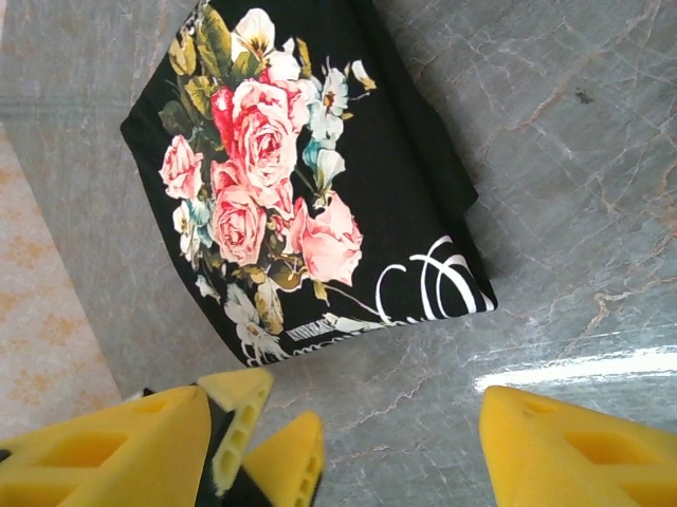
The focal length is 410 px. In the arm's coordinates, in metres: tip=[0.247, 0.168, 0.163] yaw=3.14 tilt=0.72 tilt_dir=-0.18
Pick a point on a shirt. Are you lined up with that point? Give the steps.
Shirt: at (306, 181)
Going straight down, the gripper lands at: (544, 247)
Offset right in the image: about -0.120 m
Offset up in the image: about 0.024 m
Image right, in the arm's axes = (cos(yaw), sin(yaw)) = (cos(3.14), sin(3.14)) = (-1.000, 0.002)
Image up, in the arm's axes = (-sin(yaw), cos(yaw)) = (-0.002, -1.000)
Move = offset right * image right + offset up * image up = -0.120 * (-1.000, 0.002) + 0.024 * (-0.002, -1.000) = (0.120, -0.024) m
Goal = tip + move = (0.247, 0.168) + (0.120, -0.024) = (0.367, 0.144) m
Distance to move = sqrt(0.120^2 + (-0.024)^2) = 0.122 m
Lined up (within 0.02 m)? 0.122 >= 0.02, so no
